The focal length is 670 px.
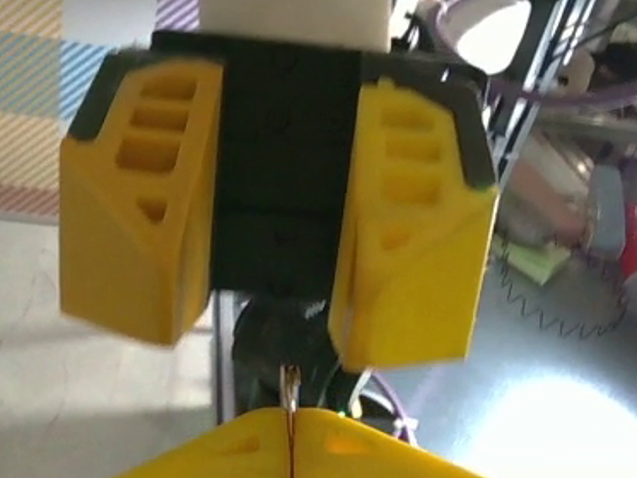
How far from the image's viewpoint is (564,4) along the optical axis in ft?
2.12

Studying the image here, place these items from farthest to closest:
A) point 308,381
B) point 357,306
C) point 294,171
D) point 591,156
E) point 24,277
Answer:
point 591,156 > point 24,277 > point 308,381 > point 294,171 > point 357,306

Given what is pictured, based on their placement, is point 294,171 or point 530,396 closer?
point 294,171

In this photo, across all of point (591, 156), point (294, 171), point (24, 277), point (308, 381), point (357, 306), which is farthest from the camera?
point (591, 156)

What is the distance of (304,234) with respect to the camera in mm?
173

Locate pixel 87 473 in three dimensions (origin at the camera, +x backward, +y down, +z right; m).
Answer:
(-0.463, 0.161, -0.159)

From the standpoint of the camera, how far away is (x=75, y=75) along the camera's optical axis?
658mm

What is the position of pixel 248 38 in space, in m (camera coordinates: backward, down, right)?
(-0.156, -0.048, -0.017)

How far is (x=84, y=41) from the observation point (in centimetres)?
63.8

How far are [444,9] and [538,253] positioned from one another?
428 mm

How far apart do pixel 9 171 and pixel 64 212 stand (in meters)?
0.67

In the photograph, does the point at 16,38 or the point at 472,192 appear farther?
the point at 16,38

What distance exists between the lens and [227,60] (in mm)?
155

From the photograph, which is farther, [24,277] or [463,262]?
[24,277]

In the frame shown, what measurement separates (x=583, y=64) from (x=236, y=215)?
1154 mm

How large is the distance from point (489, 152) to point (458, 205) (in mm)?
20

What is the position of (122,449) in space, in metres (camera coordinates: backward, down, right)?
(-0.484, 0.151, -0.141)

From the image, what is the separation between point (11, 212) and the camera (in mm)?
738

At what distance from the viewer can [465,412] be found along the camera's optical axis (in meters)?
0.59

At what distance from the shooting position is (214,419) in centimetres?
52.5

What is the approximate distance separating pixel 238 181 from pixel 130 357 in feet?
1.39

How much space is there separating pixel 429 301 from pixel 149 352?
0.49 metres

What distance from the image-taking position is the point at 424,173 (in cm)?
11.9
